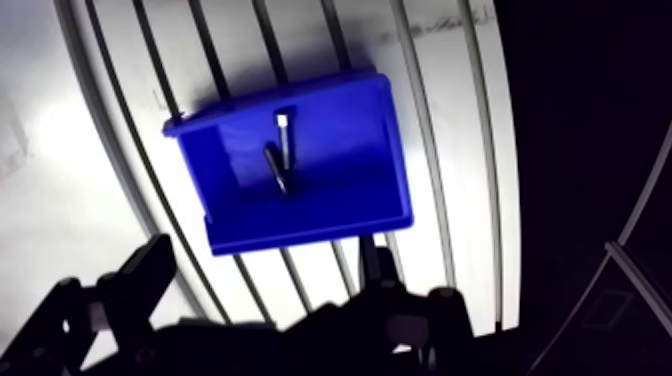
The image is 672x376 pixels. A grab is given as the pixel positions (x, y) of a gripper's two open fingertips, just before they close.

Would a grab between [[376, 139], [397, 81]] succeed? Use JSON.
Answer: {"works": false, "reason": "finger_hits_object"}

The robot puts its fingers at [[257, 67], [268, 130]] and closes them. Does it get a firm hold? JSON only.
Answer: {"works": true}

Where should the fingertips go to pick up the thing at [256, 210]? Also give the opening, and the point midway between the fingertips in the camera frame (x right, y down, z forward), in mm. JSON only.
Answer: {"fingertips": [[311, 183], [392, 236]], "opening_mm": 75, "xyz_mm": [16, 9, 283]}

